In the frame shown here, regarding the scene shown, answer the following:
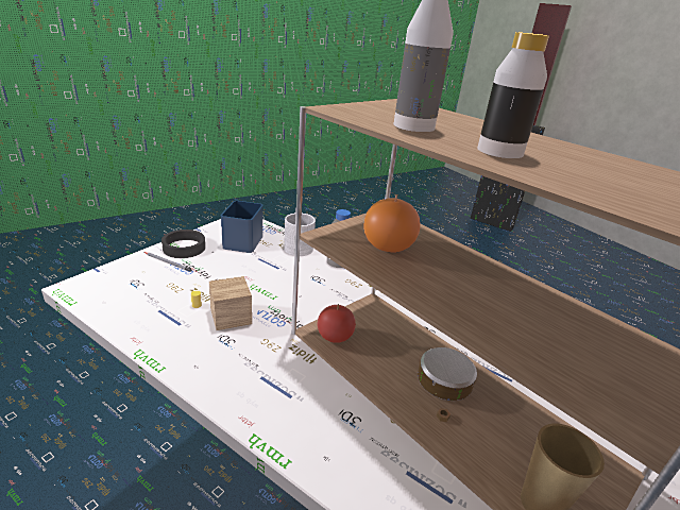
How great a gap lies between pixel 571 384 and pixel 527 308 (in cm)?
12.5

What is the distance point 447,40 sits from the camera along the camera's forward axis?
1.531 ft

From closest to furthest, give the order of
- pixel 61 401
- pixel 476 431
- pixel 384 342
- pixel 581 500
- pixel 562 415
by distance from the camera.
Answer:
pixel 581 500
pixel 476 431
pixel 562 415
pixel 384 342
pixel 61 401

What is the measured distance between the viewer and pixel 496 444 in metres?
0.589

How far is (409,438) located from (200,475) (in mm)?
1069

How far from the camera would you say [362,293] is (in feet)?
2.896

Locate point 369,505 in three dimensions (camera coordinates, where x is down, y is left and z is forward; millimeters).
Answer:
(291, -34, 509)

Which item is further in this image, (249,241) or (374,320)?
(249,241)

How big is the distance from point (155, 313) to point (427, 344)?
48.0cm

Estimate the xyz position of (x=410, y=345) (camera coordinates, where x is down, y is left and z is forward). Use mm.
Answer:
(155, -121, 748)

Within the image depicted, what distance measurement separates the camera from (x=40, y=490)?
51.72 inches

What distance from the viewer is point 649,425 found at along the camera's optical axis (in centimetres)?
39.8

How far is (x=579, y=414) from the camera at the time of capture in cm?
40.2

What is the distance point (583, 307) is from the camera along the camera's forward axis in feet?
1.829

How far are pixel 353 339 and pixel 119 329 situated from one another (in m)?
0.391

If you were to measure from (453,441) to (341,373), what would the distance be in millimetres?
188

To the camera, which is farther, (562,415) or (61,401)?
(61,401)

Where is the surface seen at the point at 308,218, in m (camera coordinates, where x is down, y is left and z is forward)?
(-0.084, 0.072, 1.008)

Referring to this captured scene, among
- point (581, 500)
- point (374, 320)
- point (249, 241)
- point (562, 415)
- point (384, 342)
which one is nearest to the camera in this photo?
point (581, 500)

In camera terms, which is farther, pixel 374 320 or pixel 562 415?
pixel 374 320

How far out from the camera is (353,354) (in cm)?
71.8

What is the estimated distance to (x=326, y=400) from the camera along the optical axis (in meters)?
0.639

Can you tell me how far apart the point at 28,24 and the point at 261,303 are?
236.8 centimetres
